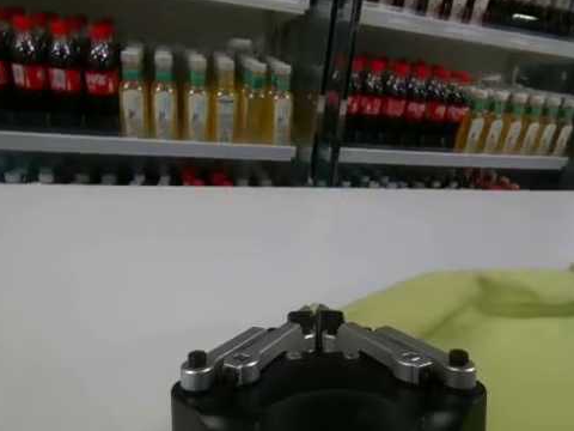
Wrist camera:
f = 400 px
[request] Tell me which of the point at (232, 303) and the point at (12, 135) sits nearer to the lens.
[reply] The point at (232, 303).
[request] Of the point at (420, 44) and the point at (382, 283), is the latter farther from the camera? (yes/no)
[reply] No.
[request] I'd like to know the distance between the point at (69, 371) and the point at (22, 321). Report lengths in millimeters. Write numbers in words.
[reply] Sixty-one millimetres.
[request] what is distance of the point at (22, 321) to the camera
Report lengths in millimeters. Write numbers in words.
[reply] Two hundred fifty-six millimetres.
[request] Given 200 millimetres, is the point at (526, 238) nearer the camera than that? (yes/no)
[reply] No.
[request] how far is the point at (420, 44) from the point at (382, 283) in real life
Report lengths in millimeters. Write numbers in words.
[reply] One thousand two hundred seventy-one millimetres.
